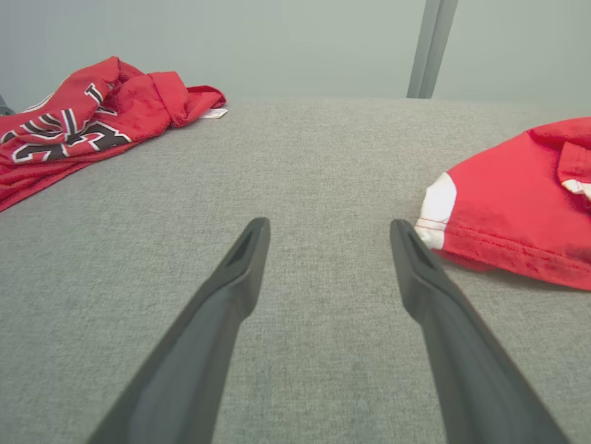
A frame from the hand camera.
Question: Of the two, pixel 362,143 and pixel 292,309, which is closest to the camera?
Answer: Pixel 292,309, I think.

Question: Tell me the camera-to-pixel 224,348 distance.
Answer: Roughly 73 mm from the viewpoint.

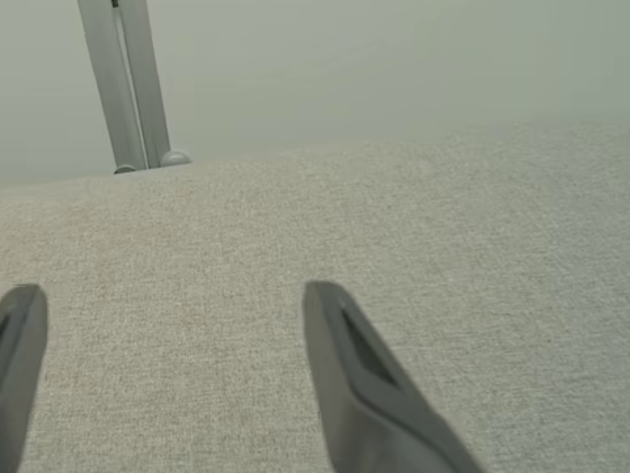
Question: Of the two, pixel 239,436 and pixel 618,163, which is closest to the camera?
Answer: Pixel 239,436, I think.

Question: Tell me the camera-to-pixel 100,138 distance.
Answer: Roughly 770 mm from the viewpoint.

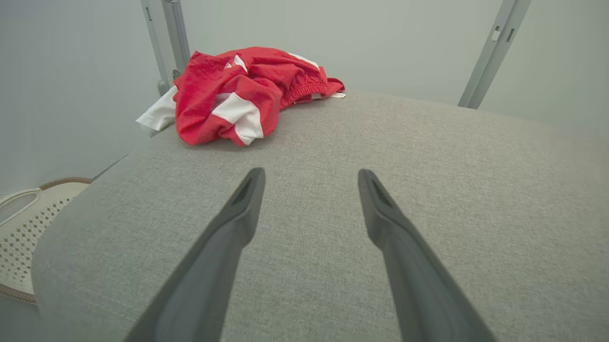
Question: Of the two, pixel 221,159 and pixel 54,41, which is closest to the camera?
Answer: Pixel 221,159, I think.

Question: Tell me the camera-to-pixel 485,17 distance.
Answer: Roughly 612 mm from the viewpoint.

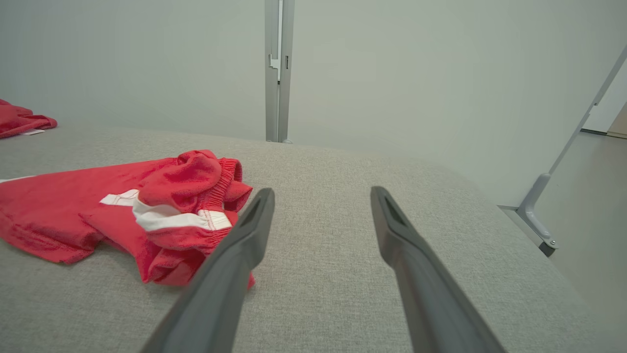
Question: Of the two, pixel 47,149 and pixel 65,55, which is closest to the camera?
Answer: Pixel 47,149, I think.

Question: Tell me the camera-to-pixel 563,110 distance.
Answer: Roughly 758 mm from the viewpoint.

